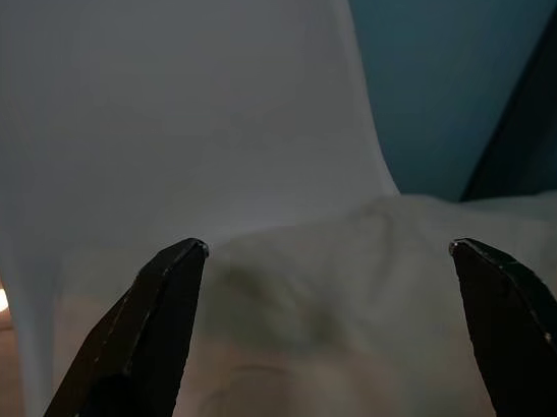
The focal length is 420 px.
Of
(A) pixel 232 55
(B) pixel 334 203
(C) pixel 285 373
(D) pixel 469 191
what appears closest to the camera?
(C) pixel 285 373

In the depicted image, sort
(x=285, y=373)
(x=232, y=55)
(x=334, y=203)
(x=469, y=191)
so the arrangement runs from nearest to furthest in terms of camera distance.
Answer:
(x=285, y=373) → (x=232, y=55) → (x=334, y=203) → (x=469, y=191)

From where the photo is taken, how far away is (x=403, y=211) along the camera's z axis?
40.2 centimetres

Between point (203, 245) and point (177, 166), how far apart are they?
0.28m

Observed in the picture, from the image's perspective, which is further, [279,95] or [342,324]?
[279,95]

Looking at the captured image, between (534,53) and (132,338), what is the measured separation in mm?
572

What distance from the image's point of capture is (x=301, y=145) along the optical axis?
0.40 metres

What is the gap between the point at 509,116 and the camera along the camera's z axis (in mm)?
558

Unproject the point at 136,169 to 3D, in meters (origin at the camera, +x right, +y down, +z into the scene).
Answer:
(-0.121, -0.034, 0.362)

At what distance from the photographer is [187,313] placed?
0.311 ft

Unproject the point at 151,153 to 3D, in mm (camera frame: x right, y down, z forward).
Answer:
(-109, -48, 362)

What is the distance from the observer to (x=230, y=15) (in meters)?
0.33

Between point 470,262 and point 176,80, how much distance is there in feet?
0.99

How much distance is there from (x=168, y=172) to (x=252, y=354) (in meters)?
0.18

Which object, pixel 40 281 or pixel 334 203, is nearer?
pixel 40 281

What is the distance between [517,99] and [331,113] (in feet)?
1.02

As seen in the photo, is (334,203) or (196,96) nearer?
(196,96)

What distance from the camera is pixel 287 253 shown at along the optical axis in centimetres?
36.6

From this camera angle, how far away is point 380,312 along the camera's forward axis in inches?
12.15

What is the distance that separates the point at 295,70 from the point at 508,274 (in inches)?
12.46

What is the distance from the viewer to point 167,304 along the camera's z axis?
83 millimetres

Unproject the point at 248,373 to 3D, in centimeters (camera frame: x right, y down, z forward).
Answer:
(-2.0, 11.3, 28.5)

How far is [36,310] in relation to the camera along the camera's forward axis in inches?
12.71
